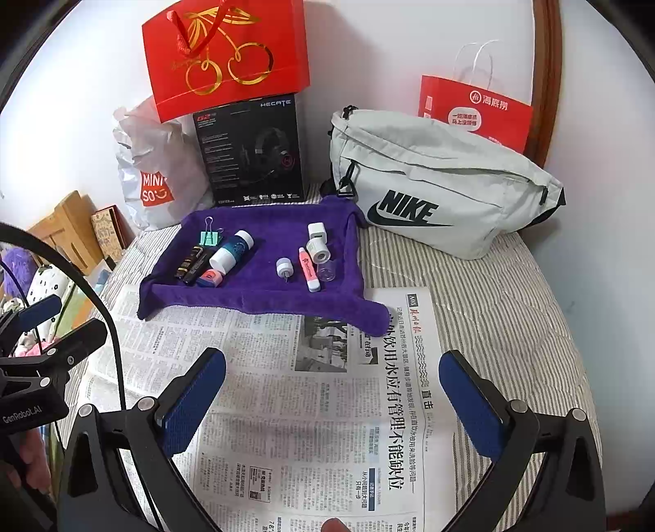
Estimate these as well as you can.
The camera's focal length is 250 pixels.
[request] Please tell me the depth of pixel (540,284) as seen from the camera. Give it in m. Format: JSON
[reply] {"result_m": 0.344}
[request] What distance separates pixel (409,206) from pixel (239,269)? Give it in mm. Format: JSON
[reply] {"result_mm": 287}
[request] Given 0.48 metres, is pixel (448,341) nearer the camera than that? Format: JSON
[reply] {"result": true}
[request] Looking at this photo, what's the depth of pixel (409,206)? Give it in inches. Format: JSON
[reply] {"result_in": 14.5}
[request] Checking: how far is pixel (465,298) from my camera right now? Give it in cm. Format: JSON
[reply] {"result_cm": 33.4}
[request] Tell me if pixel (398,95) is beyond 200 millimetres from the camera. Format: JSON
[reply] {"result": true}
